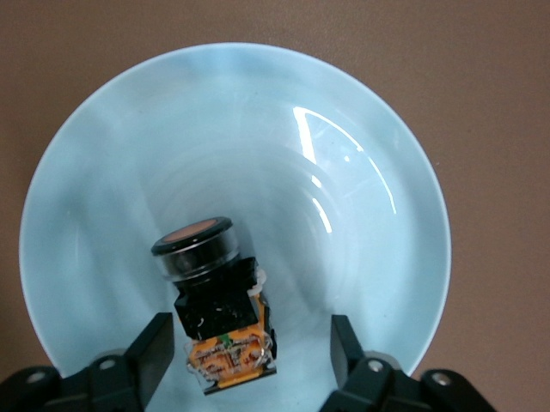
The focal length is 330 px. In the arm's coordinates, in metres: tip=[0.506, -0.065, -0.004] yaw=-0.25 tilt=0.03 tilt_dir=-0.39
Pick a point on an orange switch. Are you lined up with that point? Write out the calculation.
Orange switch: at (215, 305)
Spot straight below the gripper: (255, 328)
Gap right in the picture ~ -0.015 m
Gap up in the picture ~ 0.024 m
Picture right, in the arm's axes = (cos(yaw), sin(yaw)) = (cos(-0.25), sin(-0.25)) = (0.969, -0.247)
Picture up, in the arm's axes = (-sin(yaw), cos(yaw)) = (0.247, 0.969)
Move = gap right * picture right + gap up * picture up = -0.015 * (0.969, -0.247) + 0.024 * (0.247, 0.969) = (-0.009, 0.027) m
Goal = tip + move = (0.506, -0.065) + (-0.009, 0.027) = (0.497, -0.038) m
Distance to move = sqrt((-0.009)**2 + 0.027**2) = 0.028 m
Lined up (within 0.02 m)? 0.028 >= 0.02, so no
